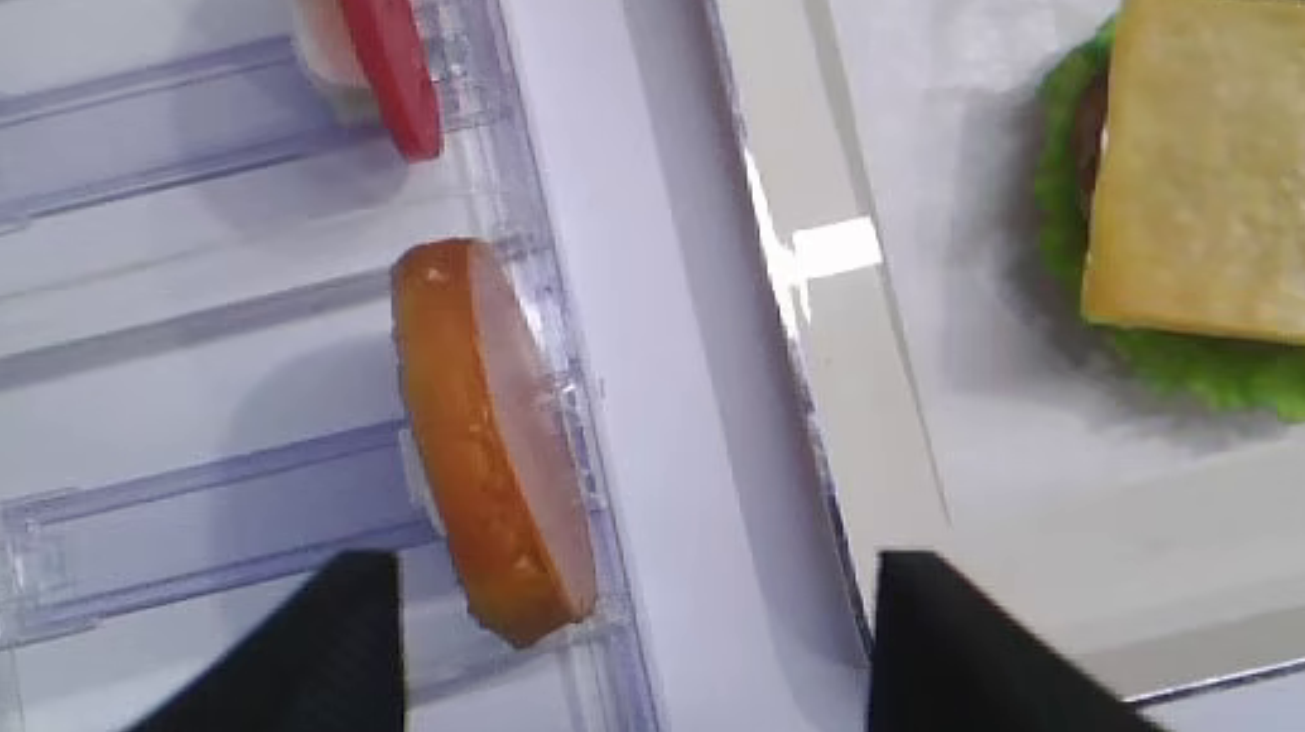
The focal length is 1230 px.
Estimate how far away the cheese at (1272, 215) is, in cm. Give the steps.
Physical span ≈ 8.0 cm
Endpoints: (1257, 340), (1300, 2)
Span in pixels = √((1300 − 1257)² + (340 − 2)²) = 341 px
Depth = focal length × physical span / span in pixels = 1230 × 8.0 / 341 = 28.9 cm
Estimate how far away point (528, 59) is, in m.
0.352
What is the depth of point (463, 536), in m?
0.243
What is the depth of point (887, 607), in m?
0.111
